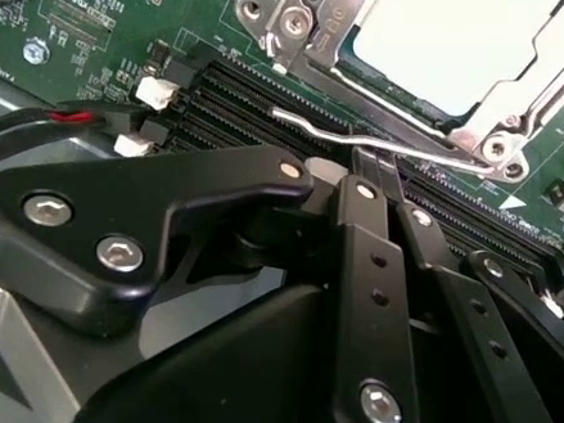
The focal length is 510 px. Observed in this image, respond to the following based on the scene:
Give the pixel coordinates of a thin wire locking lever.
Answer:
(341, 138)

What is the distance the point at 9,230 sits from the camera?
7.0 cm

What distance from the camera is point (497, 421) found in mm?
68

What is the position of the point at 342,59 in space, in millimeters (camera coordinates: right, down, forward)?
(17, -43, 141)

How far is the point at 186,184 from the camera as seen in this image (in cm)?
9.3

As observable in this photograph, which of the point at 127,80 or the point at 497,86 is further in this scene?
the point at 127,80

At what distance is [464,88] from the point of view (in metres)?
0.136

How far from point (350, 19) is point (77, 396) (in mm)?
107

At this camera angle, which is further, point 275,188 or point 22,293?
point 275,188

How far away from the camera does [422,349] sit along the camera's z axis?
8.6 cm

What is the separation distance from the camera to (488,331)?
86mm

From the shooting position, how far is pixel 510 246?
0.557 feet

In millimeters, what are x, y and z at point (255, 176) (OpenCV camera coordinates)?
(-5, -7, 106)

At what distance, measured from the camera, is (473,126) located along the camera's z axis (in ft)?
0.468

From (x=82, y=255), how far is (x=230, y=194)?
0.034 metres

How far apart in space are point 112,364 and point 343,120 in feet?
0.349

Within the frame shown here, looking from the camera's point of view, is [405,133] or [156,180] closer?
[156,180]

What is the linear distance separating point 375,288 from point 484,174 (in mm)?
91
